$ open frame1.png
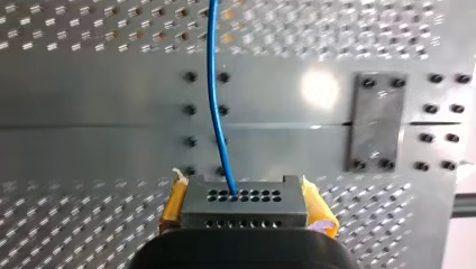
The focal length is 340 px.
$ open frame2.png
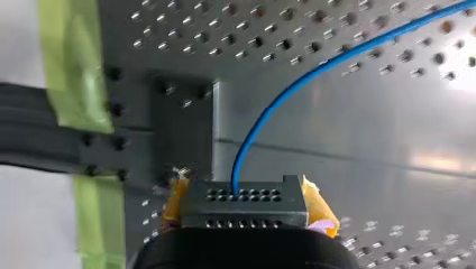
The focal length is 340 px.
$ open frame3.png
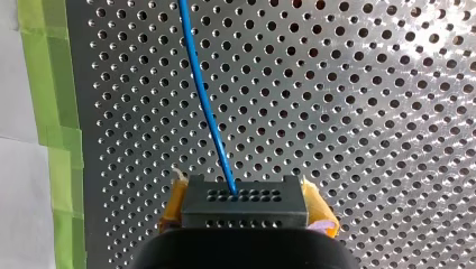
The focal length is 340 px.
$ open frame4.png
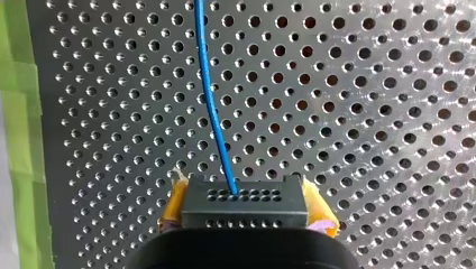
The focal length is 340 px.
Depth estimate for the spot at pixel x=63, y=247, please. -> I'd say 35.3 cm.
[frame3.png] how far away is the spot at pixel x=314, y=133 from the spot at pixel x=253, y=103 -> Around 6.8 cm.
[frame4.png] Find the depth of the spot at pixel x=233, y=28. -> It's about 25.5 cm away.
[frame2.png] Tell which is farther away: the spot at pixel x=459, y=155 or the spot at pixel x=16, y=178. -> It's the spot at pixel x=16, y=178.
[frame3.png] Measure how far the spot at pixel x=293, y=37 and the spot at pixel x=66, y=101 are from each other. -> It's about 24.0 cm.
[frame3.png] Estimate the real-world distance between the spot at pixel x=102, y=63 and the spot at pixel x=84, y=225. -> That's roughly 20.1 cm.
